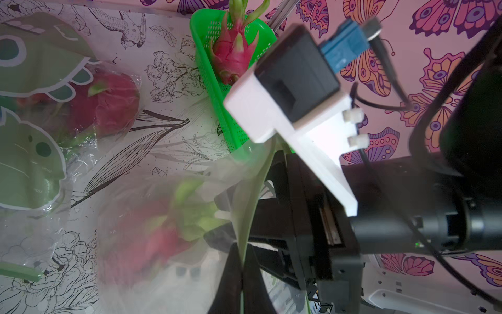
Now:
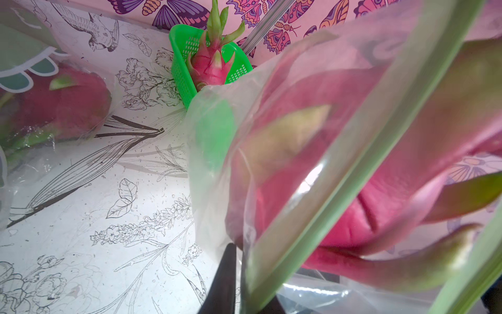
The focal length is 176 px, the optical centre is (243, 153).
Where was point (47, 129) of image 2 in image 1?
[90, 130]
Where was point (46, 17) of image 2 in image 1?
[85, 22]
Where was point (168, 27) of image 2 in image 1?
[192, 11]
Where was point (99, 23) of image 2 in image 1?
[128, 19]
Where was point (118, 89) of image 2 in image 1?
[146, 84]
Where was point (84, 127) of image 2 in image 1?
[119, 125]
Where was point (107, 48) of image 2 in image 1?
[136, 44]
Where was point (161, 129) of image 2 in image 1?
[187, 119]
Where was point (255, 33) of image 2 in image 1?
[286, 2]
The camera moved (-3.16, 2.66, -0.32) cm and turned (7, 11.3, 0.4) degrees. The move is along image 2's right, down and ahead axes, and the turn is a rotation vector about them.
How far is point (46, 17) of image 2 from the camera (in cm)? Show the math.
Match in image 1: (85, 22)
Lens distortion: small, but non-square pixels can throw off triangulation
Estimated depth ≈ 32.8 cm
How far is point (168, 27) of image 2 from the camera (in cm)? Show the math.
Match in image 1: (192, 11)
Lens distortion: small, but non-square pixels can throw off triangulation
Estimated depth ≈ 54.0 cm
